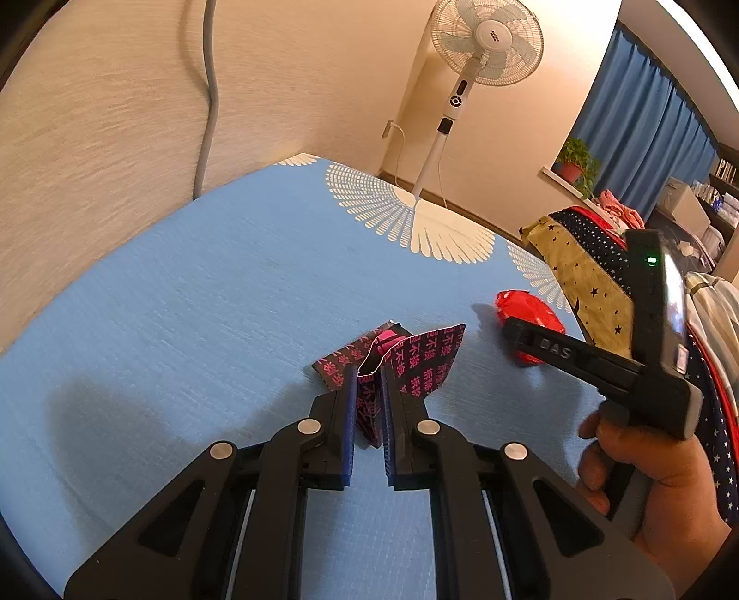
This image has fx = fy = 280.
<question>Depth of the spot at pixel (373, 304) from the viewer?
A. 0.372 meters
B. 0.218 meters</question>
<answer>B. 0.218 meters</answer>
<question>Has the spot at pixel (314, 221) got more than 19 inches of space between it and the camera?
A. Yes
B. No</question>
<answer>B. No</answer>
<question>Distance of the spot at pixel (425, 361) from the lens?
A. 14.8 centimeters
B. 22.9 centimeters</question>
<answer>A. 14.8 centimeters</answer>
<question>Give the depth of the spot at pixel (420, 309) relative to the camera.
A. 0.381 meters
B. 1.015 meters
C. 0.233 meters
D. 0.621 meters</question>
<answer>C. 0.233 meters</answer>
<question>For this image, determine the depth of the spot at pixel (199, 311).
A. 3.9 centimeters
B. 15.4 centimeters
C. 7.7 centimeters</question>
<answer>B. 15.4 centimeters</answer>
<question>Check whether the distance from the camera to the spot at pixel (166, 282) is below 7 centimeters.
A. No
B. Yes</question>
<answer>A. No</answer>
